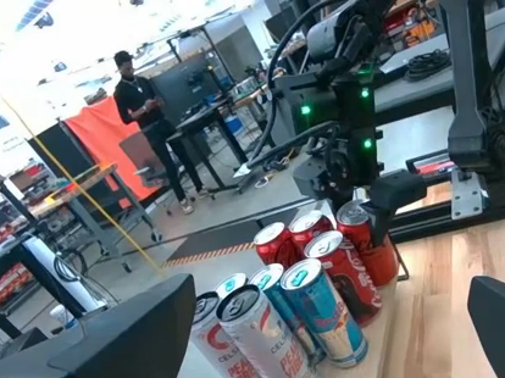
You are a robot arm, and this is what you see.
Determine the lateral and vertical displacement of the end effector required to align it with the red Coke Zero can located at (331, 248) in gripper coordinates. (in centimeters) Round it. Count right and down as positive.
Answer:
[3, 14]
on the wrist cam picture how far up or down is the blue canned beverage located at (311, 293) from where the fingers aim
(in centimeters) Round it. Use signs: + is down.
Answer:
17
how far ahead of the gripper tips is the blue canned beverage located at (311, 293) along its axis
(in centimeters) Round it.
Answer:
29
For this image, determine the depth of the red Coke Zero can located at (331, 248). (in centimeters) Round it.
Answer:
49
